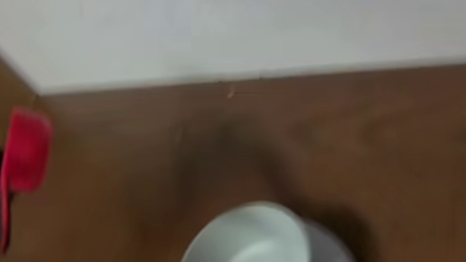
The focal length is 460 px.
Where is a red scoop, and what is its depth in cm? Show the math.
Location: (26, 154)
Edge pixels: (0, 179), (37, 186)
Size in the image = sqrt((37 - 0)^2 + (186 - 179)^2) = 38 px
Real size: about 2.7 cm
Depth = focal length * real size / size in the image = 460 * 2.7 / 38 = 32.7 cm
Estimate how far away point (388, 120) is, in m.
0.51
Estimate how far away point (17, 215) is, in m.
0.76
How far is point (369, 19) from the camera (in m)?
0.52
